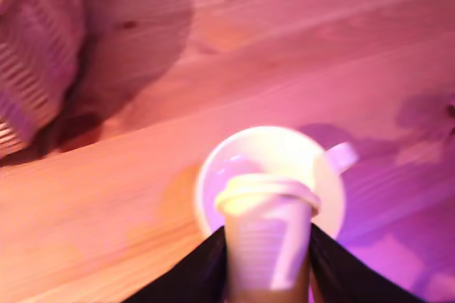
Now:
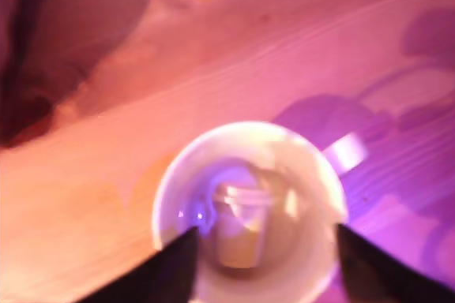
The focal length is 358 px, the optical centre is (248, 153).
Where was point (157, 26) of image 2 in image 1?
[190, 65]
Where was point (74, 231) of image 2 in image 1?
[111, 222]
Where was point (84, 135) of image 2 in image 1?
[126, 144]
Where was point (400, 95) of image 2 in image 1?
[381, 126]
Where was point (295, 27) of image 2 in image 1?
[298, 72]
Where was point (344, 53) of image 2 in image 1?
[337, 93]
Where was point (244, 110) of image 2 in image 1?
hidden
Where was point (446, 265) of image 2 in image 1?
[424, 266]
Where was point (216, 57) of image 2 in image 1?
[235, 90]
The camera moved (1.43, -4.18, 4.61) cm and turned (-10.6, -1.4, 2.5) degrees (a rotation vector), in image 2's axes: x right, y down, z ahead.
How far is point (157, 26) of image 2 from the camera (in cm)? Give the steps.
Same point in image 1: (190, 65)
Lens distortion: small
With the camera's turn undone = (190, 65) rotated by (10.6, 1.4, -2.5) degrees = (190, -6)
Parallax in x = 190 - 157 = 33 px
Pixels from centre = 190 - 248 = -58 px
Depth = (focal length * move right - pixels from centre * move ahead) / parallax = (358 * 1.43 - (-58) * 4.61) / 33 = (511.94 - (-267.38)) / 33 = 779.32 / 33 = 23.6 cm
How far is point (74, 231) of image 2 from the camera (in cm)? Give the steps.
Same point in image 1: (111, 222)
Lens distortion: small
With the camera's turn undone = (111, 222) rotated by (10.6, 1.4, -2.5) degrees = (125, 160)
Parallax in y = 160 - 231 = -71 px
Pixels from centre = 160 - 153 = 7 px
Depth = (focal length * move down - pixels from centre * move ahead) / parallax = (358 * (-4.18) - 7 * 4.61) / (-71) = (-1496.44 - 32.27) / (-71) = -1528.71 / (-71) = 21.5 cm
